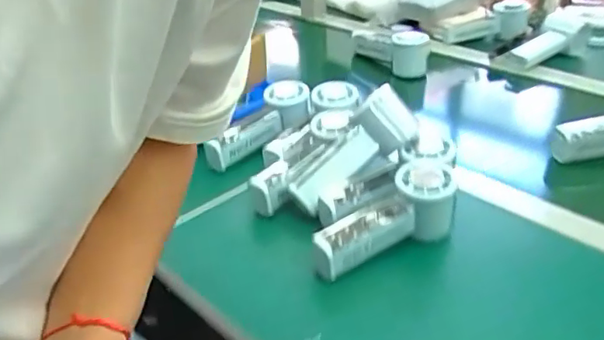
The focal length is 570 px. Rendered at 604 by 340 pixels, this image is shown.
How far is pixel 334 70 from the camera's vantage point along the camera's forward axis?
1.163 meters

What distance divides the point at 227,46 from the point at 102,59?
0.103 meters

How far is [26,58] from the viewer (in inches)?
8.10

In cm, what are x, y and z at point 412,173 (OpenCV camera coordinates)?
(10.6, 0.4, 54.5)

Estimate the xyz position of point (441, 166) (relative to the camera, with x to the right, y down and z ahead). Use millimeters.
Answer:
(135, -4, 553)

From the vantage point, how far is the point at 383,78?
922 millimetres

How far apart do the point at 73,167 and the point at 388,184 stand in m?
0.360

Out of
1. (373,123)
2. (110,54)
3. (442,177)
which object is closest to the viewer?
(110,54)

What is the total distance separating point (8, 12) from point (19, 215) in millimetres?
83

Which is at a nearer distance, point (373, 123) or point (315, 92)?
point (373, 123)

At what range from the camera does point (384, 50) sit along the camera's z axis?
3.038 feet

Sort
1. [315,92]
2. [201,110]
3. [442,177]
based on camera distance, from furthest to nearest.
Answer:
[315,92]
[442,177]
[201,110]

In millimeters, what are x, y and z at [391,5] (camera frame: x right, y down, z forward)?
(167, -305, 1067)

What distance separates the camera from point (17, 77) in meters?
0.205

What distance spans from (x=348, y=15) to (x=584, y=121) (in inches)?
21.17

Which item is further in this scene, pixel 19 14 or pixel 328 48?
pixel 328 48

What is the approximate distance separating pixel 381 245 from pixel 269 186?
0.449 feet

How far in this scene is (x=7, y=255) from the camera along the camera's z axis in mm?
235

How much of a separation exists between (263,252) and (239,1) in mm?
325

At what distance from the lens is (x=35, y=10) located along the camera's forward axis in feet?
0.669

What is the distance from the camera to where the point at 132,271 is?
0.354 m

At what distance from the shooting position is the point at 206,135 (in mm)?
397

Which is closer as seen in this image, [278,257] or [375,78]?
[278,257]
